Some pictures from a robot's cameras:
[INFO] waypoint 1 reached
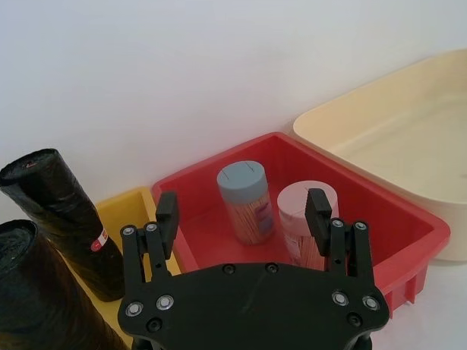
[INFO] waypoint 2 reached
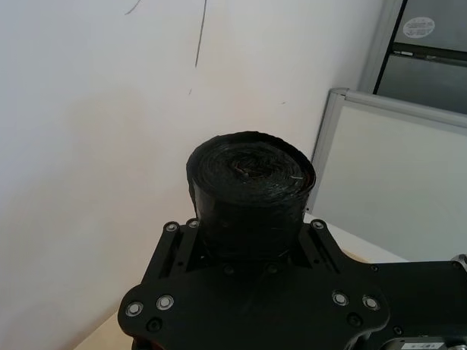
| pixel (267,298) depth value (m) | 0.11 |
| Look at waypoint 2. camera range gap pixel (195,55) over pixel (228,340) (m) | 0.17 |
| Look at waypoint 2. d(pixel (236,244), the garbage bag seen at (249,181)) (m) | 0.03 |
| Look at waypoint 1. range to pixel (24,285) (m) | 0.14 |
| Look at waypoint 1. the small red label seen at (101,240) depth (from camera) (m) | 0.27 |
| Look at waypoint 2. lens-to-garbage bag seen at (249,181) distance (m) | 0.12 |
